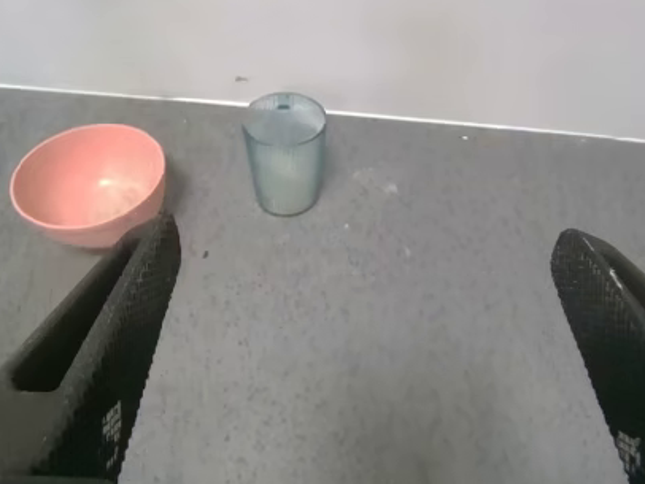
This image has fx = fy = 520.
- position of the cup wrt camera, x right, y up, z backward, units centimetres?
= (-3.4, 10.4, -49.2)
